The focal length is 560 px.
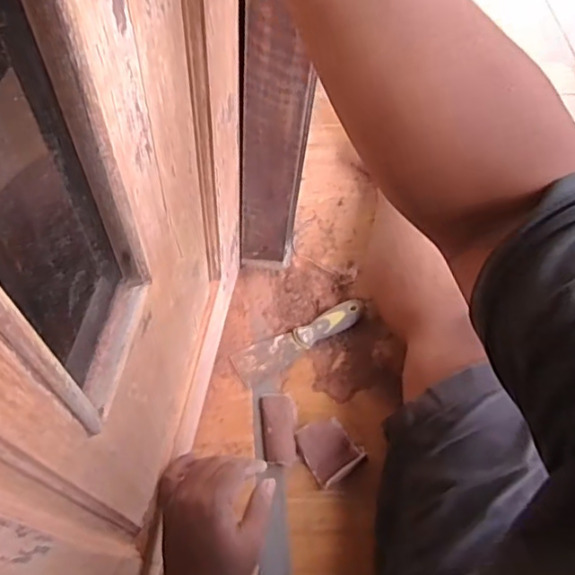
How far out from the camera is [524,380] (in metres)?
0.28

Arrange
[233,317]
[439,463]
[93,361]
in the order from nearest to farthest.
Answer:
[93,361] → [439,463] → [233,317]

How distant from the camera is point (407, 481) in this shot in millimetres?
630

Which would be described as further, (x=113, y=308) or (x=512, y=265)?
(x=113, y=308)

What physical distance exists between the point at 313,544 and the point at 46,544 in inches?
17.79

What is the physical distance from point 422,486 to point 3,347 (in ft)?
1.69

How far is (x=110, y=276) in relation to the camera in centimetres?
32.1

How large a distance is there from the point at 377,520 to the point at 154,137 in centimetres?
51.5

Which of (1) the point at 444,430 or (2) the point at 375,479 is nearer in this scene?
(1) the point at 444,430

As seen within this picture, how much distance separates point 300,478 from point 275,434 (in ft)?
0.18

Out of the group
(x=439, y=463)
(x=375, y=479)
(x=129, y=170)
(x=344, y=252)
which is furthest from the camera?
(x=344, y=252)

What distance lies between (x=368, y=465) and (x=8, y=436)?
544 mm

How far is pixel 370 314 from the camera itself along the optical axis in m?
0.78

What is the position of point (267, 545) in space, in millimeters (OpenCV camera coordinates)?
(-28, 283, 650)

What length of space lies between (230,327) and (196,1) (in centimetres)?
48.3

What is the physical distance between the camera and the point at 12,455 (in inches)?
8.46

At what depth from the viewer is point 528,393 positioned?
0.28 meters

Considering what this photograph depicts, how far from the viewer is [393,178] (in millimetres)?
331

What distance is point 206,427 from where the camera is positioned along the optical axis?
27.39 inches

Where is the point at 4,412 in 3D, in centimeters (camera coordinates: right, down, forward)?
(-10.3, 4.5, 19.3)

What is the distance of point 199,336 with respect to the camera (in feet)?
1.95

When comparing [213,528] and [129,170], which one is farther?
[213,528]

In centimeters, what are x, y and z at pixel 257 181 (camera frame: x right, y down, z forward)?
(-3.8, -12.4, 63.7)
